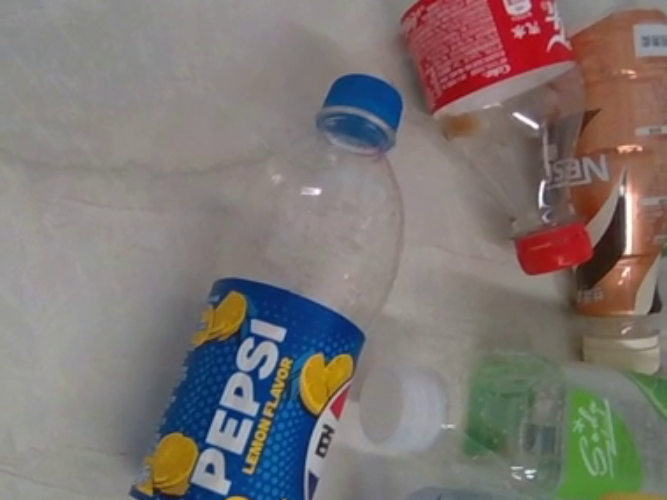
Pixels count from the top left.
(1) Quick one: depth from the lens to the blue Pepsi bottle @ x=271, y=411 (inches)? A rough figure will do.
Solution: 8 inches
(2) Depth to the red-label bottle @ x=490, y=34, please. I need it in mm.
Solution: 286 millimetres
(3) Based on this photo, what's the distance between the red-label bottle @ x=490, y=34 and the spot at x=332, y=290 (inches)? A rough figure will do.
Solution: 5 inches
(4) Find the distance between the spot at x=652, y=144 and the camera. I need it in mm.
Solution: 321 millimetres
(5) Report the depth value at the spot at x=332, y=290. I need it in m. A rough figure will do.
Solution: 0.23 metres
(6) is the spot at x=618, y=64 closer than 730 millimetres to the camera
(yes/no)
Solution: Yes
